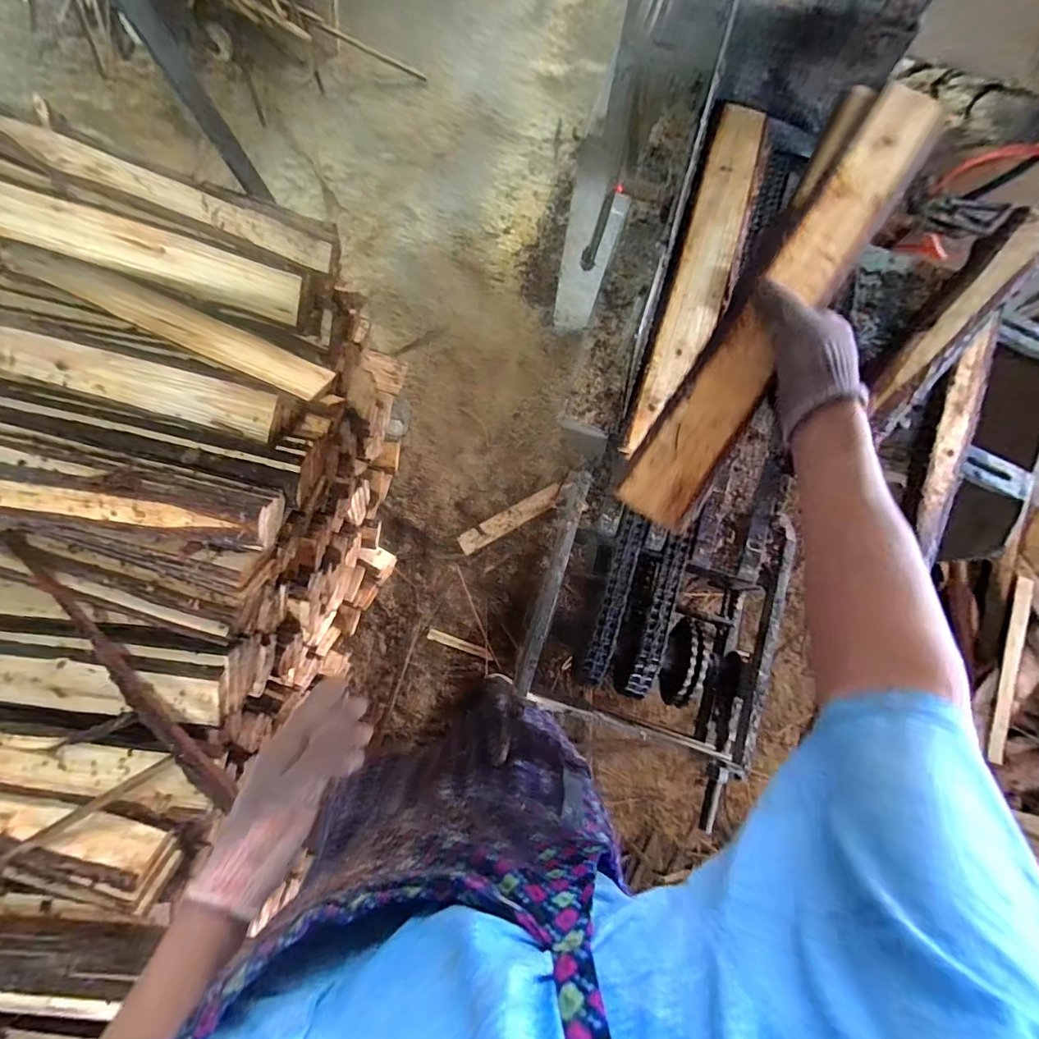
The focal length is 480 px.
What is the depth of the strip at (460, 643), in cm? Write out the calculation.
Endpoints: (427, 633), (493, 658)
True size ≈ 20.3 cm
Size in pixels = √((493 − 427)² + (658 − 633)²) = 71 px
Depth = focal length × true size ÷ size in pixels = 480 × 20.3 ÷ 71 = 137.2 cm
